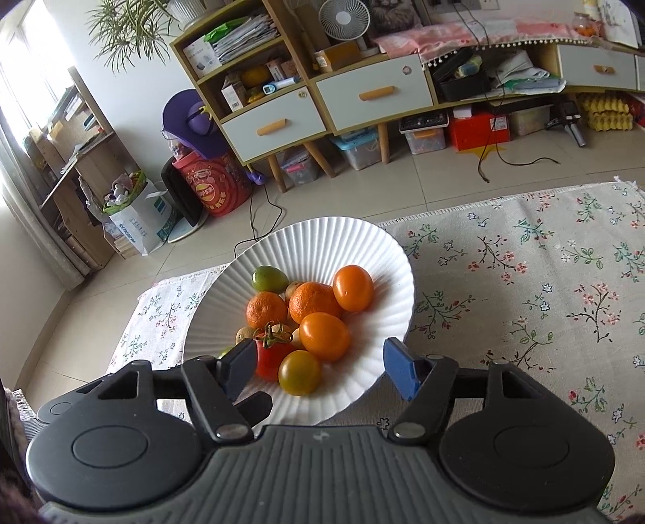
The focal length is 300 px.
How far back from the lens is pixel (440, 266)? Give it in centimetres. 24.5 centimetres
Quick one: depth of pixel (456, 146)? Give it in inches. 36.0 inches
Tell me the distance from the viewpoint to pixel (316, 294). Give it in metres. 0.217 metres
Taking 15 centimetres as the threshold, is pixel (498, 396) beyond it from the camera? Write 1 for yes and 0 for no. 0
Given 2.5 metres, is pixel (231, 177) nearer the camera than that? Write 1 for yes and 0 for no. 1
